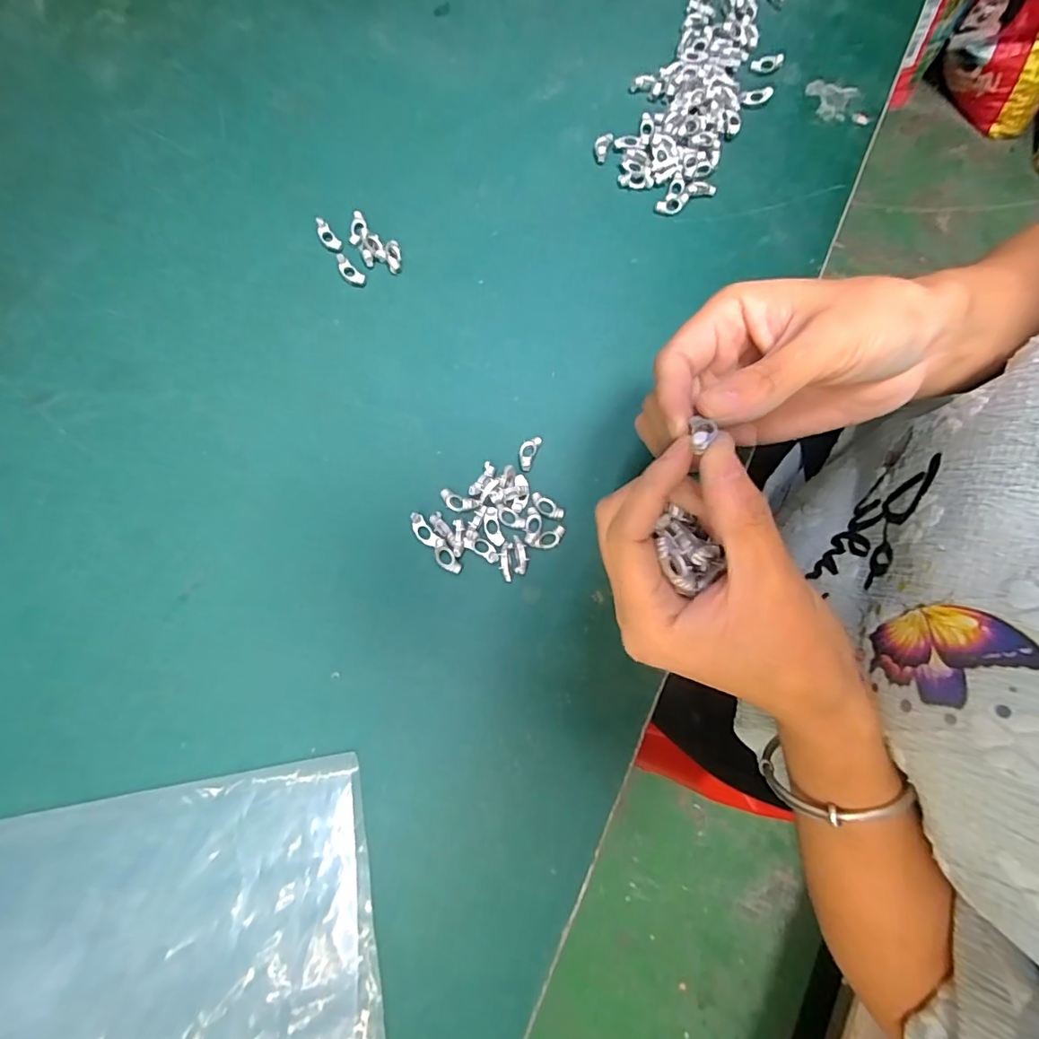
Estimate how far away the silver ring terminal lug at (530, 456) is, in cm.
29.1
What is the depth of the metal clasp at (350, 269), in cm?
31.6
